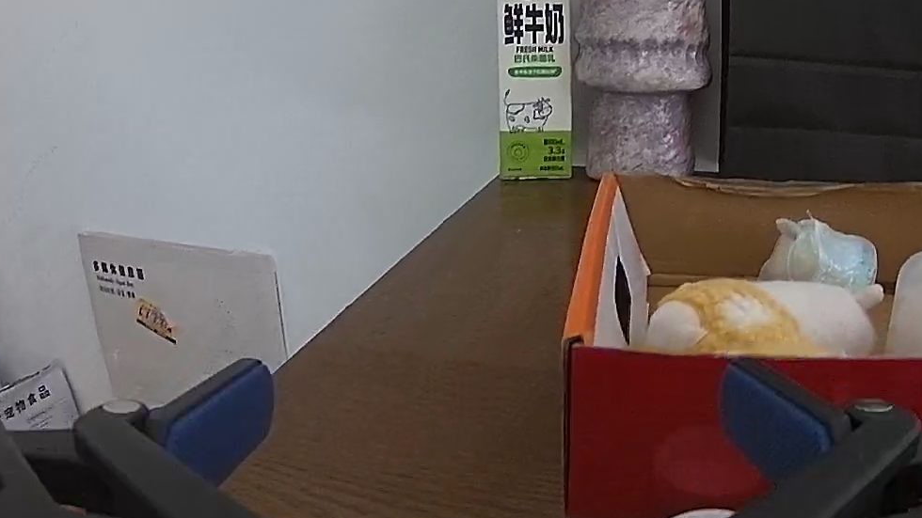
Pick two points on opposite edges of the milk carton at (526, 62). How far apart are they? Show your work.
Physical span ≈ 7.1 cm
Edge pixels: (500, 63), (570, 61)
Span in the image = √((570 - 500)² + (63 - 61)²) = 70 px
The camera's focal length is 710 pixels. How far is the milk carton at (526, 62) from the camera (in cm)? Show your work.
Distance from the camera = focal length · physical span / span in the image = 710 · 7.1 / 70 = 72.0 cm
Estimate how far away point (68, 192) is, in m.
1.072
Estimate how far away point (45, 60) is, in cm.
101.9
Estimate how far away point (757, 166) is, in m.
0.638
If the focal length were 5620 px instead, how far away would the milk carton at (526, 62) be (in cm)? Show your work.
Distance from the camera = focal length · physical span / span in the image = 5620 · 7.1 / 70 = 570.0 cm
